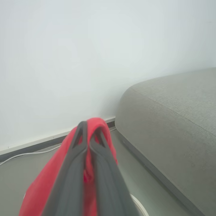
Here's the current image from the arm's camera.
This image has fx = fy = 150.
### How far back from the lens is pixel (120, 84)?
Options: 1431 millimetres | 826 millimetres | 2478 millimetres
826 millimetres

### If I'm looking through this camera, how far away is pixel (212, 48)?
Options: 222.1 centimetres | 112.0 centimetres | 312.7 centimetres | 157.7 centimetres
112.0 centimetres

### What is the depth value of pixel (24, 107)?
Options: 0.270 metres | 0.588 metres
0.588 metres

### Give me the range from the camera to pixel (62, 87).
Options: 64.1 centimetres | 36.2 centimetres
64.1 centimetres

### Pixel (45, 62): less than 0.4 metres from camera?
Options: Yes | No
No

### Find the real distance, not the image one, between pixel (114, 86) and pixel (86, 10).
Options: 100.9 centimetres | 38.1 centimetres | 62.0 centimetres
38.1 centimetres

